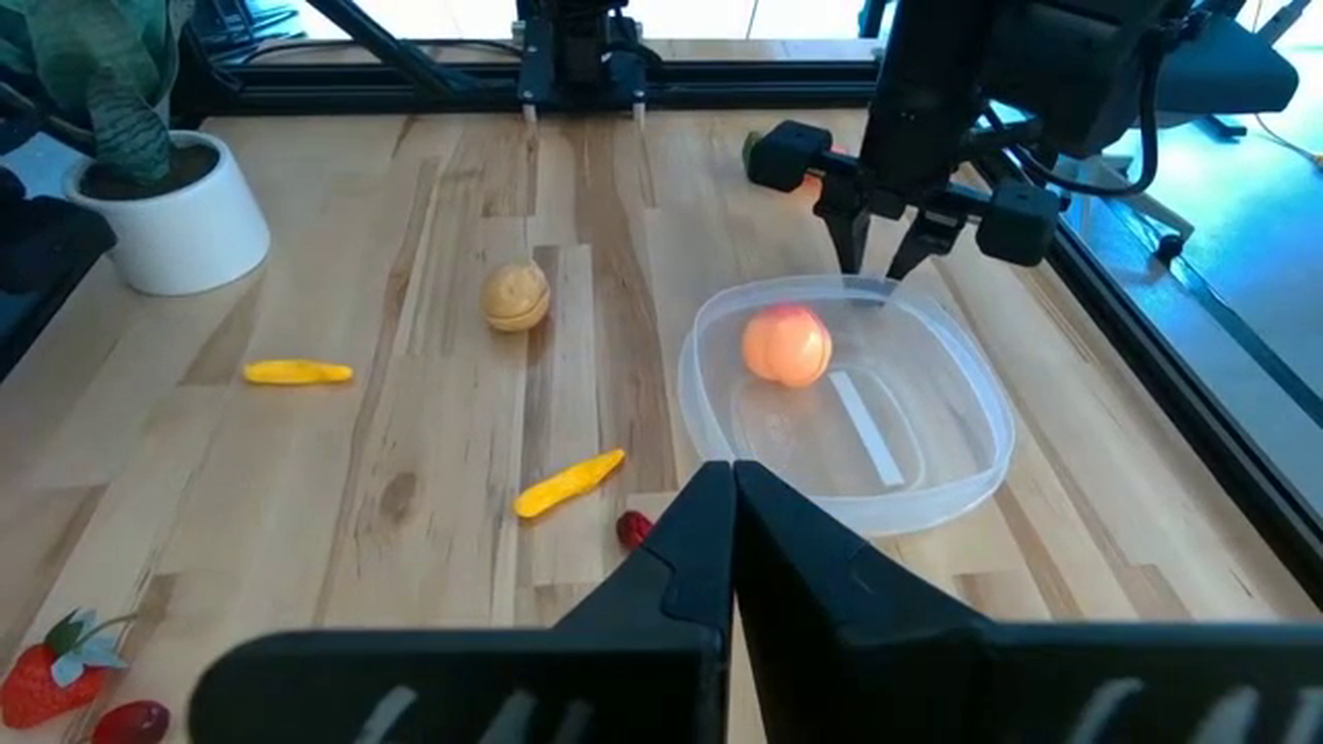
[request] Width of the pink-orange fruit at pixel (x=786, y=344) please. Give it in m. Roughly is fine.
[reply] About 0.06 m.
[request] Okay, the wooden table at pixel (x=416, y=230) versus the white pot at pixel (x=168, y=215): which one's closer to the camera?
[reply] The white pot.
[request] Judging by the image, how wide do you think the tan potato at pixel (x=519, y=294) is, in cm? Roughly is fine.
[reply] Looks like 4 cm.
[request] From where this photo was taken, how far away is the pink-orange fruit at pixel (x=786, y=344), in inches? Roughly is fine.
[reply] It's roughly 16 in from the lens.
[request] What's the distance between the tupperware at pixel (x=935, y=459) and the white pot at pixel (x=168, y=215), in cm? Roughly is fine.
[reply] About 49 cm.
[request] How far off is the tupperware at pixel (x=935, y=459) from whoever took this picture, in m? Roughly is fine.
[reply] It's 0.39 m away.
